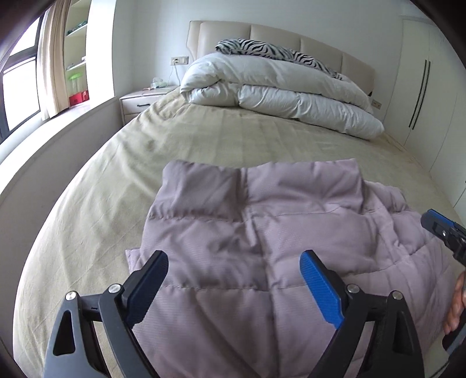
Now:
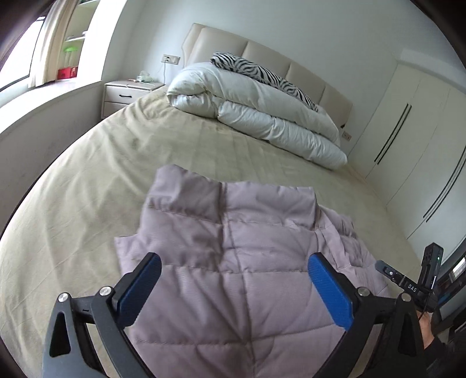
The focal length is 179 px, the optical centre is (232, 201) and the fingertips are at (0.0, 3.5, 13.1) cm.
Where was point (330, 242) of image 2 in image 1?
[383, 229]
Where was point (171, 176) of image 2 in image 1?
[174, 173]
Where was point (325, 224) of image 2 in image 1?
[374, 205]
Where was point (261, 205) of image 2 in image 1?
[293, 190]
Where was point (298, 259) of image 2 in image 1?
[349, 257]
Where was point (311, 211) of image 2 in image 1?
[357, 189]
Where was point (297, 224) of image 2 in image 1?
[342, 207]
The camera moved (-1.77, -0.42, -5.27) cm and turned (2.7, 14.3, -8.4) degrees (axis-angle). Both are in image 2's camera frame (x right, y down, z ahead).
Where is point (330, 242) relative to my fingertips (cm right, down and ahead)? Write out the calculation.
Same point in image 1: (383, 229)
Lens distortion: too large to triangulate
Estimated depth ≈ 26.0 cm
Right of the camera ≈ 16.3 cm
Down from the camera ≈ 6.9 cm
From the fingertips = (right, down, depth) − fingertips = (16.3, 6.9, 26.0) − (0.0, 3.5, 13.1) = (16.3, 3.4, 12.9) cm
Between the fingers? no
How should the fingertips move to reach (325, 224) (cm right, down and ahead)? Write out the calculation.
Same point in image 1: (374, 205)
Lens distortion: too large to triangulate
Estimated depth ≈ 28.3 cm
Right of the camera ≈ 16.4 cm
Down from the camera ≈ 4.0 cm
From the fingertips = (right, down, depth) − fingertips = (16.4, 4.0, 28.3) − (0.0, 3.5, 13.1) = (16.4, 0.5, 15.2) cm
Between the fingers? no
